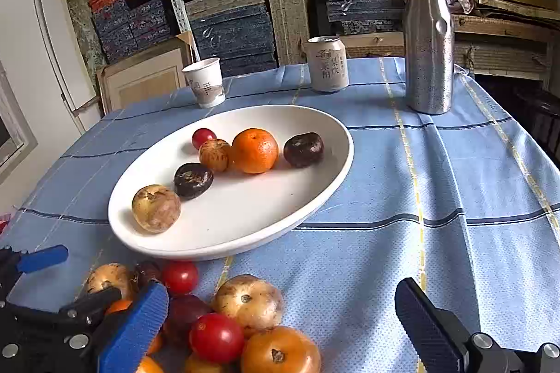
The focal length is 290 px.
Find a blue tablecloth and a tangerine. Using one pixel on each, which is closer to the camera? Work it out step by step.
Blue tablecloth: pixel (488, 182), depth ~ 23.0 cm
Tangerine: pixel (255, 150), depth ~ 26.7 cm
Comparison: 23.0 < 26.7
Answer: blue tablecloth
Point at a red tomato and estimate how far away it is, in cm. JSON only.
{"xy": [216, 337], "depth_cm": 13.6}
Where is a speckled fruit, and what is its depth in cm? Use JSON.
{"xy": [214, 154], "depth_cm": 29.4}
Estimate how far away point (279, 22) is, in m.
1.13
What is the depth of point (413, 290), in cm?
9.8
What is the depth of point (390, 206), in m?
0.23
